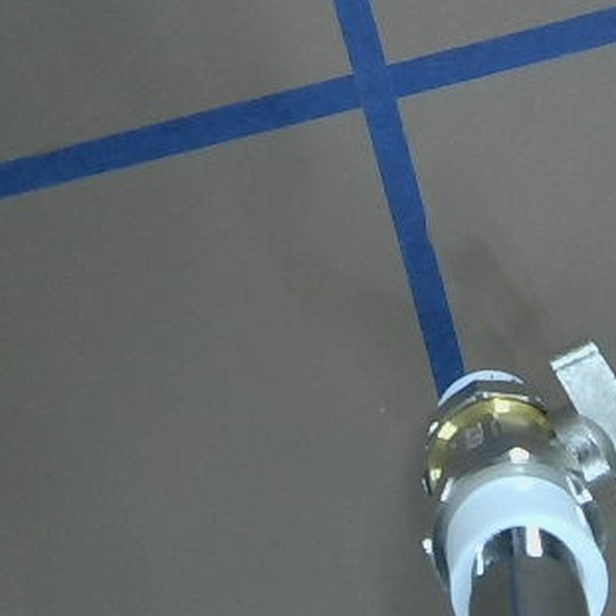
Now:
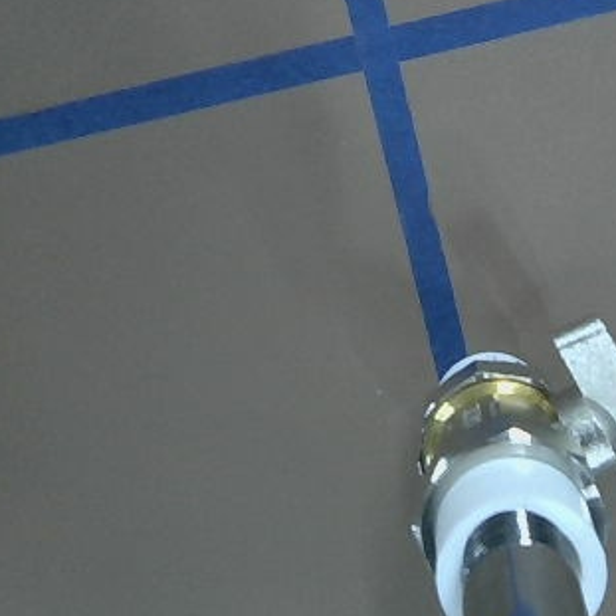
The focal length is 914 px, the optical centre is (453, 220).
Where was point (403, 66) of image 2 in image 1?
[400, 102]
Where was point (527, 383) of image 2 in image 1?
[524, 401]
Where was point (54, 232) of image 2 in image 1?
[70, 266]
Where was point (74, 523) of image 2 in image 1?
[93, 543]
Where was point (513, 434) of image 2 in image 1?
[515, 454]
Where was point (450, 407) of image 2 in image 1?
[452, 425]
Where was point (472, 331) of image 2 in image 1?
[470, 351]
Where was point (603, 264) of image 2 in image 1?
[593, 285]
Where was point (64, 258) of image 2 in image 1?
[80, 290]
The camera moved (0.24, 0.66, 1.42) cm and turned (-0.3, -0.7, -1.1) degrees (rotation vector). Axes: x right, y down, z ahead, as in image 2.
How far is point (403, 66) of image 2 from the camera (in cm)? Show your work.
Match in image 1: (400, 102)
Lens distortion: small
With the camera's turn undone = (400, 102) rotated by (0.3, 0.7, 1.1) degrees = (413, 96)
Parallax in y = 96 - 66 = 30 px
Pixels from centre = 96 - 220 = -124 px
Depth = (focal length × move down - pixels from centre × move ahead) / parallax = (914 × 0.66 - (-124) × 1.42) / 30 = (603.24 - (-176.08)) / 30 = 779.32 / 30 = 26.0 cm
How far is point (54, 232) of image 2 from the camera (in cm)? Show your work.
Match in image 1: (70, 266)
Lens distortion: small
With the camera's turn undone = (70, 266) rotated by (0.3, 0.7, 1.1) degrees = (82, 254)
Parallax in x = 82 - 54 = 28 px
Pixels from centre = 82 - 453 = -371 px
Depth = (focal length × move right - pixels from centre × move ahead) / parallax = (914 × 0.24 - (-371) × 1.42) / 28 = (219.36 - (-526.82)) / 28 = 746.18 / 28 = 26.6 cm
